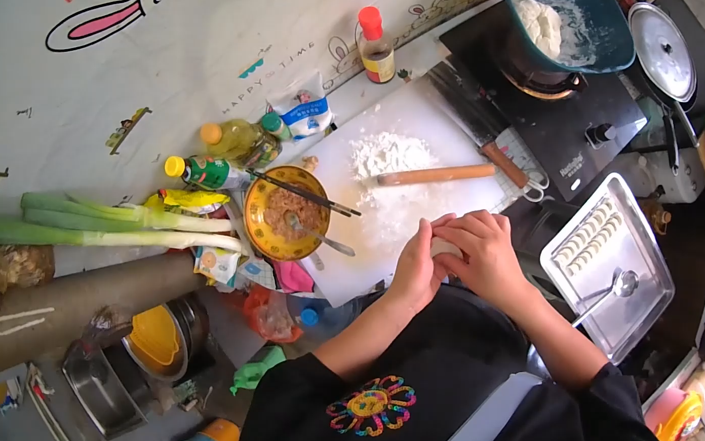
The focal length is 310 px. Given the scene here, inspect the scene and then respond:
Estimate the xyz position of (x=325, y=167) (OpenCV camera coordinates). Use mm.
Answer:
(-59, -114, 668)

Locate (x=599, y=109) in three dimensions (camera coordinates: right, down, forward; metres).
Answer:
(0.503, -0.228, 0.465)

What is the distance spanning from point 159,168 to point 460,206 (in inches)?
23.30

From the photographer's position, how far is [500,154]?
1.880 feet

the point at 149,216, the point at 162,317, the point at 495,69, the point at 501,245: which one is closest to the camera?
the point at 501,245

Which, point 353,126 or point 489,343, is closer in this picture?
point 489,343

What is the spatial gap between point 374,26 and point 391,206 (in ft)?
1.153

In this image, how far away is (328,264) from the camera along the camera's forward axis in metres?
0.674

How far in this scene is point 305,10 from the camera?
371 mm

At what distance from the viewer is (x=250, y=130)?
53.9 centimetres

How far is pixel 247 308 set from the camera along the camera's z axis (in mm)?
1146

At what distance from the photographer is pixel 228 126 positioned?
494mm

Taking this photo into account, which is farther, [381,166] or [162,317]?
[162,317]

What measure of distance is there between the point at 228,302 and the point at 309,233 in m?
0.822

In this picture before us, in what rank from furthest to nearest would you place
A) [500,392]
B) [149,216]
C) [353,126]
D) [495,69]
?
[353,126] > [495,69] > [149,216] > [500,392]

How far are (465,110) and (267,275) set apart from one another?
0.582m

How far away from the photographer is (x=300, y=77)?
0.535m

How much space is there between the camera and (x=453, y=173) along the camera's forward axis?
1.917ft

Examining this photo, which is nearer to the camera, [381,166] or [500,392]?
[500,392]

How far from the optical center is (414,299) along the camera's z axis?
35.6 centimetres

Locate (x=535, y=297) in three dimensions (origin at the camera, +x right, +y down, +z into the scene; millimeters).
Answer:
(214, 95, 317)

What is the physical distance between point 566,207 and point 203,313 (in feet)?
4.509

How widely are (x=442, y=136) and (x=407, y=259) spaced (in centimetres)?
35.5
